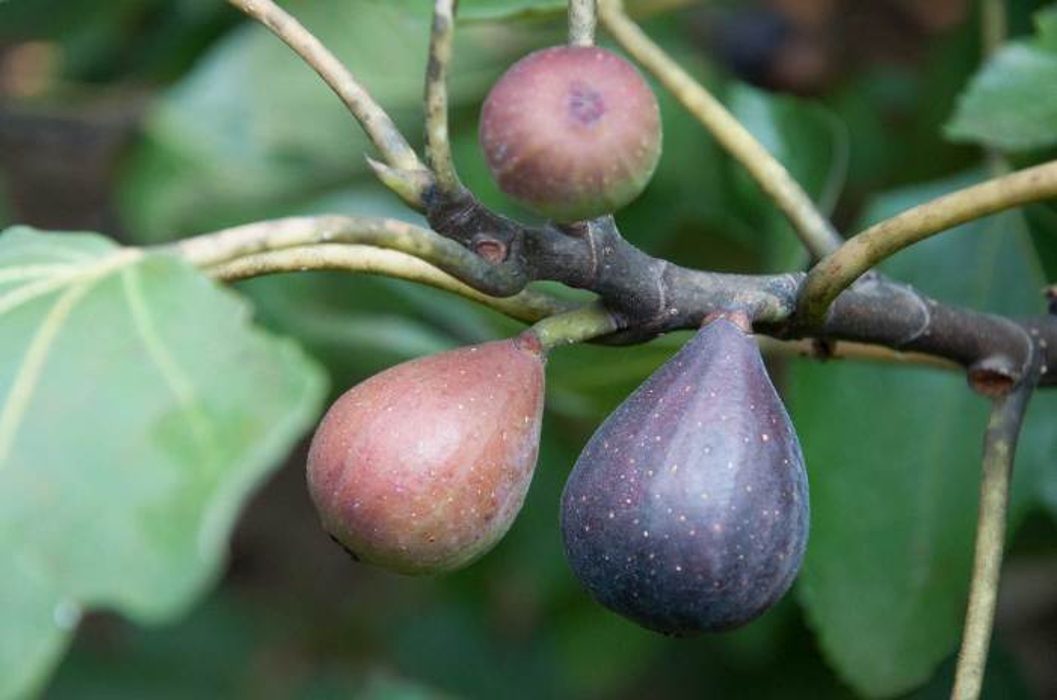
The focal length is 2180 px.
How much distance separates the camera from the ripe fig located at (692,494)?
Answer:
36.6 cm
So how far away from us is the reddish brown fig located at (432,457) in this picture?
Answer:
37.2 cm
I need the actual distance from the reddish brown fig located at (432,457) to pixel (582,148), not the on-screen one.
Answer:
5.9 cm
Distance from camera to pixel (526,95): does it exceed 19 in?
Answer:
No
